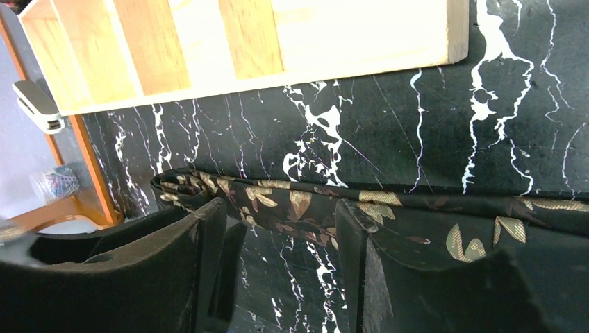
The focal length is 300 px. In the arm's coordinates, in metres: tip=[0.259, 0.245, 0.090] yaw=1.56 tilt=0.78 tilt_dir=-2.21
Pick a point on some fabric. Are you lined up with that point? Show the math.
Fabric: at (446, 228)
Going straight down, the gripper lands at: (352, 157)
Offset right in the image ≈ 0.067 m
Offset up in the image ≈ -0.022 m
Image right, in the arm's axes = (cos(yaw), sin(yaw)) = (cos(1.56), sin(1.56)) = (0.011, 1.000)
Image up, in the arm's axes = (-sin(yaw), cos(yaw)) = (-1.000, 0.011)
Move = offset right · image right + offset up · image up = 0.067 · (0.011, 1.000) + (-0.022) · (-1.000, 0.011) = (0.023, 0.067) m
New position = tip + move = (0.259, 0.245) + (0.023, 0.067) = (0.282, 0.312) m
Distance to move = √(0.023² + 0.067²) = 0.071 m
Lined up (within 0.02 m)? 0.071 ≥ 0.02, so no
